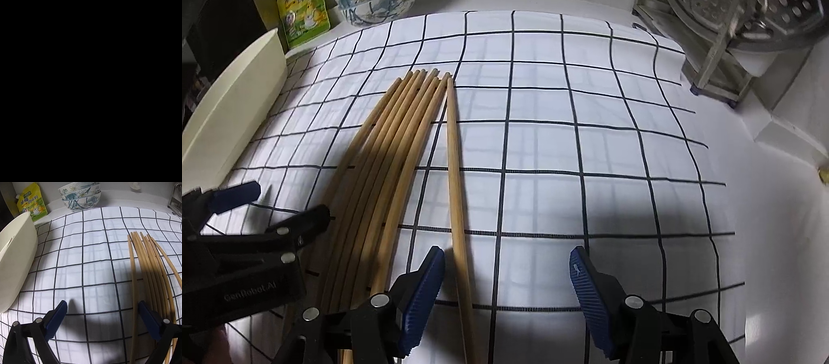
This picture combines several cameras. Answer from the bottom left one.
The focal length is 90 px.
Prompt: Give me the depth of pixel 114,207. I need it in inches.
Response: around 7.1 inches

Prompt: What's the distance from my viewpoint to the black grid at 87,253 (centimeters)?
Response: around 15.7 centimeters

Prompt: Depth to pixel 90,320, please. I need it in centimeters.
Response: around 10.9 centimeters

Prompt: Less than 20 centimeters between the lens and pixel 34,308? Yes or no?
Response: yes

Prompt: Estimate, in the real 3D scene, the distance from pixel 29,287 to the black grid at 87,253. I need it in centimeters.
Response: around 12.9 centimeters

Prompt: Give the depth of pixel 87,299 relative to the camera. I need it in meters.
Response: around 0.122 meters

